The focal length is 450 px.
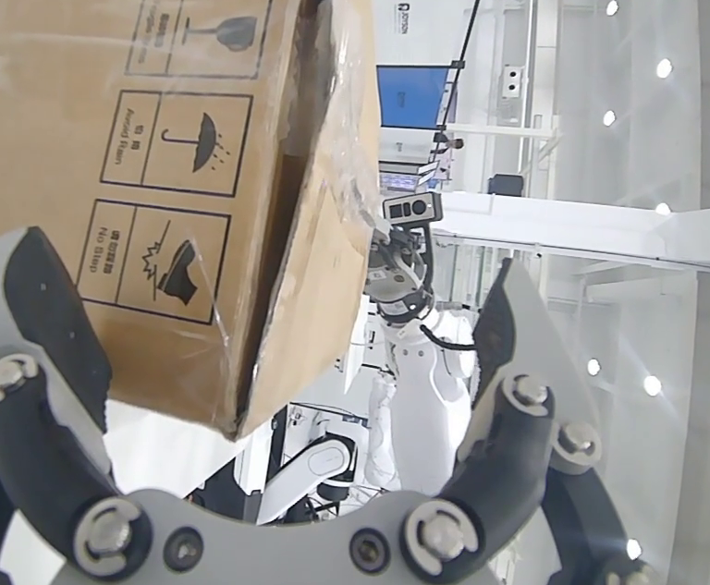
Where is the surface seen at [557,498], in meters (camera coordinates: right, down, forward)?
(0.034, 0.035, 0.086)

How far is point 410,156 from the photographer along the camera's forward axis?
5.699 meters

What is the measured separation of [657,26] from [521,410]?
722.2 cm

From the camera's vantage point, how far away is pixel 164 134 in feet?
0.425

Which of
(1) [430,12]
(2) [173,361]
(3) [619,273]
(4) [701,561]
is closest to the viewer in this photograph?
(2) [173,361]

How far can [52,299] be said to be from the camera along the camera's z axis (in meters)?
0.092

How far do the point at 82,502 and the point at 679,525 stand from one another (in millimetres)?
7059

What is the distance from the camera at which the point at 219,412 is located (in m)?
0.124

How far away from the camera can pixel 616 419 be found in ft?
21.226

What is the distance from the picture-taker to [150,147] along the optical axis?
13.0 cm

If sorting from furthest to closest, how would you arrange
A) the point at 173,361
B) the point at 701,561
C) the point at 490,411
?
the point at 701,561 > the point at 173,361 > the point at 490,411

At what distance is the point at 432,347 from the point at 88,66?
0.450 metres

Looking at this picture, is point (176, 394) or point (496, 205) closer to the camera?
point (176, 394)

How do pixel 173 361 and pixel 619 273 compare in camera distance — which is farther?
pixel 619 273

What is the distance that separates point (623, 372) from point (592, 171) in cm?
268.5

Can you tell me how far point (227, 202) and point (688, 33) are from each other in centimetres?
690.8

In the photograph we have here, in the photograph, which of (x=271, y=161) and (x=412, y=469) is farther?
(x=412, y=469)

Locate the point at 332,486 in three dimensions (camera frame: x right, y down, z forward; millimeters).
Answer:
(-107, 864, 2081)

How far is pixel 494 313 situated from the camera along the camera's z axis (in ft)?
0.381

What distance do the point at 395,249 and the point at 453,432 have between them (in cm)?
22.4

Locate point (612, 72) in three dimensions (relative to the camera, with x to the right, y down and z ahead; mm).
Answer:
(3430, -2931, 6064)

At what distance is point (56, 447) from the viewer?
6.6 cm

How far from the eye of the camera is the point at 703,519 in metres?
5.295
